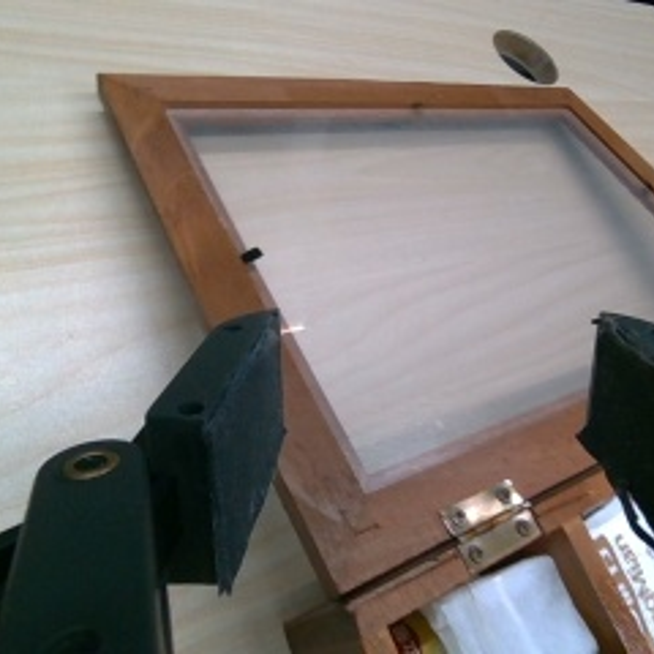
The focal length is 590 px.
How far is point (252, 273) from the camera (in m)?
0.17
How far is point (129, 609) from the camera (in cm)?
4.8
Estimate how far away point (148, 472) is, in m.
0.07
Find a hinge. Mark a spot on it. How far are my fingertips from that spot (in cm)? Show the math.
Where the fingertips would meet: at (440, 366), depth ≈ 11.4 cm
Hinge: at (491, 524), depth ≈ 14.5 cm
Ahead = object depth - fingertip depth = 14.5 - 11.4 = 3.1 cm
Right of the fingertips ≈ 1.5 cm
Down from the fingertips ≈ 4.1 cm
Straight-line distance = √(ahead² + right² + down²) = √(3.1² + 1.5² + 4.1²) = 5.4 cm
